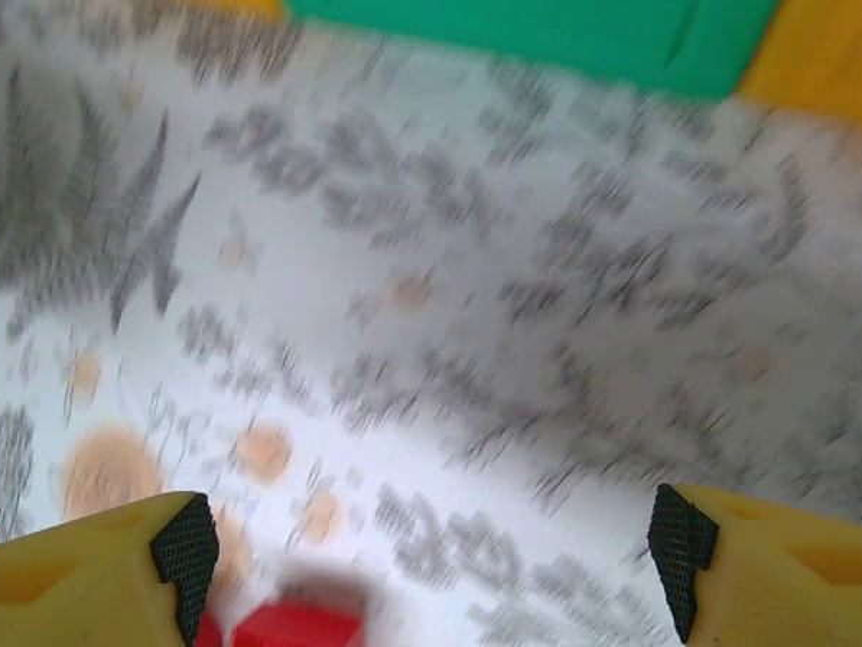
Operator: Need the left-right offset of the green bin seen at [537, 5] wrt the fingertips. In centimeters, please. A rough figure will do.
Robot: Right 3 centimetres
